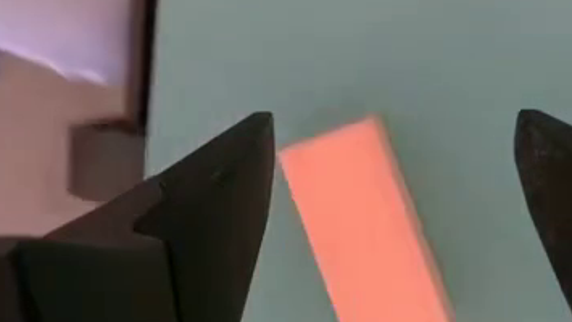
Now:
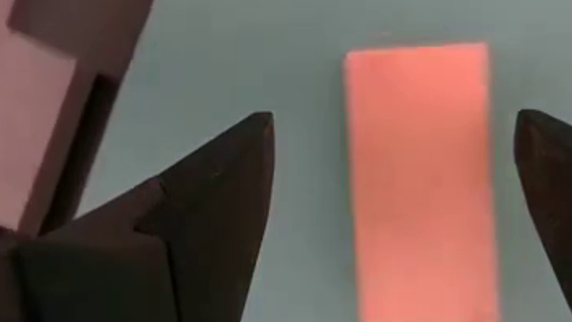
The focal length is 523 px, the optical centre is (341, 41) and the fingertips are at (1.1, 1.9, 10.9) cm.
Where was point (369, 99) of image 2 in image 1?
[301, 179]
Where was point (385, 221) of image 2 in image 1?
[341, 261]
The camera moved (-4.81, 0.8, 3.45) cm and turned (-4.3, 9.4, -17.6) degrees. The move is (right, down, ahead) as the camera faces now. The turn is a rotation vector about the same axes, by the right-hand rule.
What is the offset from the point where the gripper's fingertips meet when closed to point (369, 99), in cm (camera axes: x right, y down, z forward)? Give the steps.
Match in image 1: (301, 179)
Lens distortion: small
With the camera's turn undone = (301, 179) rotated by (4.3, -9.4, 17.6) degrees = (180, 110)
Parallax in x = 180 - 369 = -189 px
Pixels from centre = 180 - 341 = -161 px
Depth = (focal length × move right - pixels from centre × move ahead) / parallax = (523 × (-4.81) - (-161) × 3.45) / (-189) = (-2515.63 - (-555.45)) / (-189) = -1960.18 / (-189) = 10.4 cm
Right of the camera = (x - centre x) × depth / focal length = (369 - 341) × 10.4 / 523 = 0.6 cm
Down from the camera = (y - centre y) × depth / focal length = (99 - 41) × 10.4 / 523 = 1.2 cm
From the fingertips = (right, down, depth) - fingertips = (0.6, 1.2, 10.4) - (1.1, 1.9, 10.9) = (-0.5, -0.7, -0.5) cm
If I closed now, would that point be between the fingertips? yes
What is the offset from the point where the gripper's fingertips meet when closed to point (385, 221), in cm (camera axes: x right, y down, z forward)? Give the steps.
Match in image 1: (341, 261)
Lens distortion: small
With the camera's turn undone = (341, 261) rotated by (4.3, -9.4, 17.6) degrees = (196, 198)
Parallax in x = 196 - 385 = -189 px
Pixels from centre = 196 - 341 = -145 px
Depth = (focal length × move right - pixels from centre × move ahead) / parallax = (523 × (-4.81) - (-145) × 3.45) / (-189) = (-2515.63 - (-500.25)) / (-189) = -2015.38 / (-189) = 10.7 cm
Right of the camera = (x - centre x) × depth / focal length = (385 - 341) × 10.7 / 523 = 0.9 cm
Down from the camera = (y - centre y) × depth / focal length = (221 - 41) × 10.7 / 523 = 3.7 cm
From the fingertips = (right, down, depth) - fingertips = (0.9, 3.7, 10.7) - (1.1, 1.9, 10.9) = (-0.2, 1.8, -0.2) cm
If I closed now, would that point be between the fingertips? maybe
